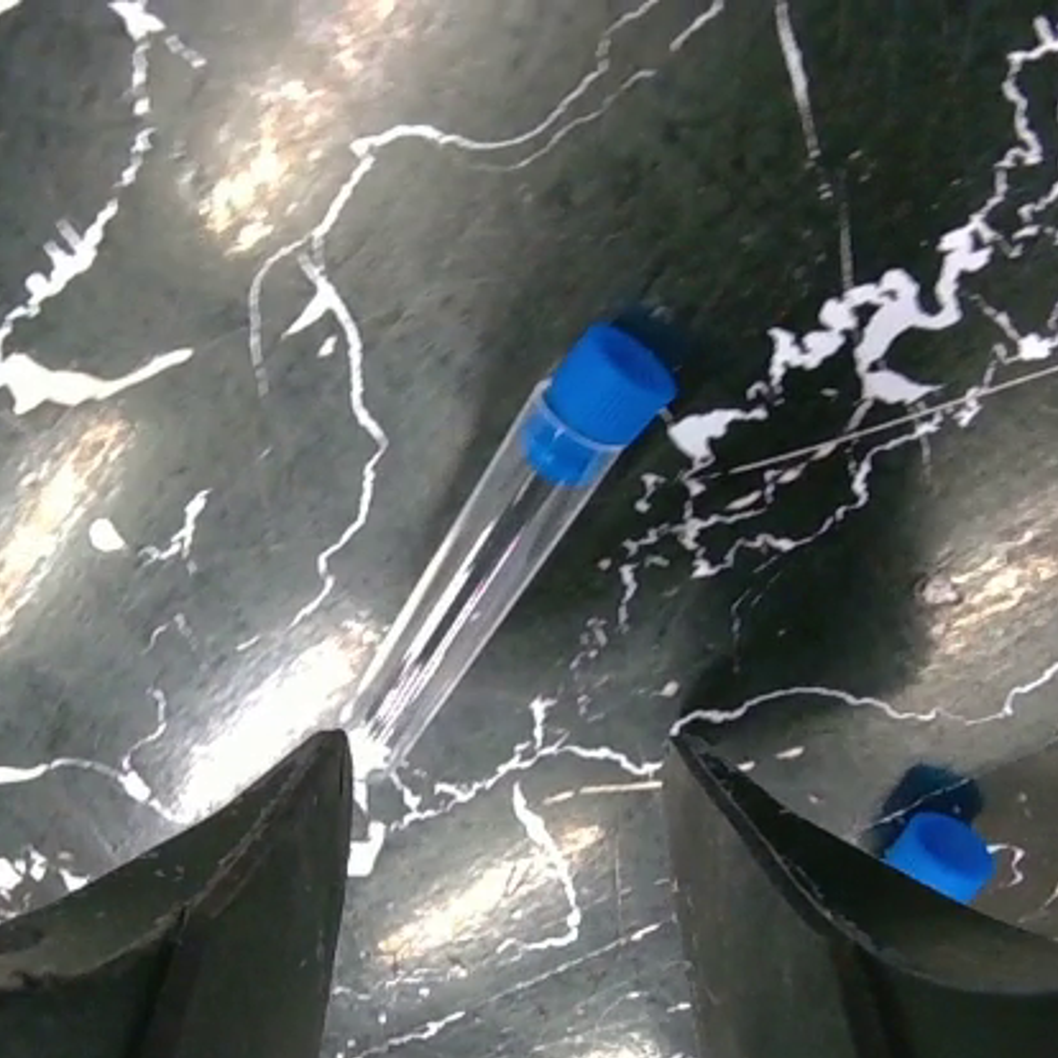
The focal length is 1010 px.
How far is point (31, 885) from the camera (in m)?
0.226
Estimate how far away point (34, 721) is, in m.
0.193
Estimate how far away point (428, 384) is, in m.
0.131
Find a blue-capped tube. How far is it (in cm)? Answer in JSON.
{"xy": [504, 550], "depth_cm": 14.2}
